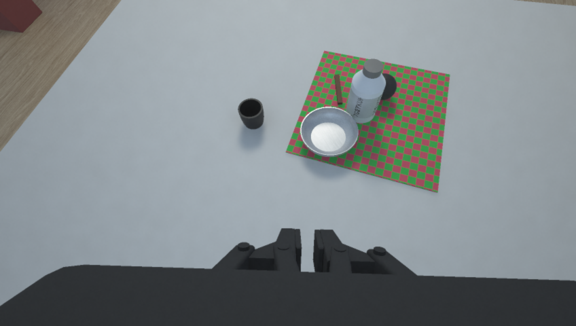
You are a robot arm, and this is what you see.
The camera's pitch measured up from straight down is 27 deg.
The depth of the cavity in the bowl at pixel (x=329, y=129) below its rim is 22 millimetres.
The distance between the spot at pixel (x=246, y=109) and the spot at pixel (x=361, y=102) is 216 millimetres.
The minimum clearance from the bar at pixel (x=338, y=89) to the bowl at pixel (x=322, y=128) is 32 millimetres.
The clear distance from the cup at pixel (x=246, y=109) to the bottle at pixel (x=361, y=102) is 158 millimetres.
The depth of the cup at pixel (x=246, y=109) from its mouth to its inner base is 37 millimetres.
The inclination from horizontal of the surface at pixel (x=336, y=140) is 0 deg.
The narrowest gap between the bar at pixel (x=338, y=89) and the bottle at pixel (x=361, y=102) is 10 millimetres.
